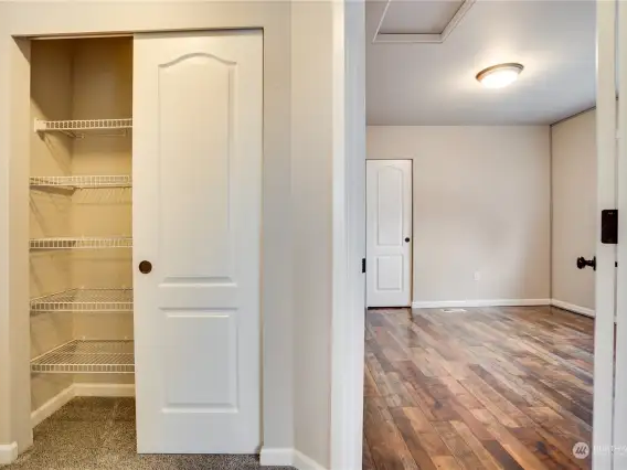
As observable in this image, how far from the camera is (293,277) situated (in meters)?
1.84

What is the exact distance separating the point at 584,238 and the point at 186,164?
518cm

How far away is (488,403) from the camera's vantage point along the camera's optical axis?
246 centimetres

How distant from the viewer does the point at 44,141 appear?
219 centimetres

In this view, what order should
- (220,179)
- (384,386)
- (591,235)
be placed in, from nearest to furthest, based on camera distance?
1. (220,179)
2. (384,386)
3. (591,235)

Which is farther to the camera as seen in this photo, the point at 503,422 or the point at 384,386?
the point at 384,386

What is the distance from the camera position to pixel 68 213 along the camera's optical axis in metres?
2.44

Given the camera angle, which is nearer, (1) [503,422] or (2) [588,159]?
(1) [503,422]

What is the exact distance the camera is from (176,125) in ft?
6.22

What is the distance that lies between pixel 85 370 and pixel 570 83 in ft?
16.6

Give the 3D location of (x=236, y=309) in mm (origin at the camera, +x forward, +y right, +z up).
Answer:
(1905, -393, -380)

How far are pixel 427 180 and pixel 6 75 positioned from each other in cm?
483

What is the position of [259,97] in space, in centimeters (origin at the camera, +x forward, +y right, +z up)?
(188, -27, 69)

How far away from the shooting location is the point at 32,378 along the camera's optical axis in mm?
2140

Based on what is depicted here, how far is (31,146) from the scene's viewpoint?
2.07m

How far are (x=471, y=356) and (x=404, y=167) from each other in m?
2.93

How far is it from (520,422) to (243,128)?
2.28m

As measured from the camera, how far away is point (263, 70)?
73.5 inches

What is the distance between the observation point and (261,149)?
1888 millimetres

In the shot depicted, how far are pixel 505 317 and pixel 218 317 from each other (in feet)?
13.9

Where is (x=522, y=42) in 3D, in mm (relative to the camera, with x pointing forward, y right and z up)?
(3132, 1708, 1576)

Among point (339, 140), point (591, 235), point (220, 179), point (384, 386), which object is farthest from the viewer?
point (591, 235)

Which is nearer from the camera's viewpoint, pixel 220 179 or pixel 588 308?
pixel 220 179
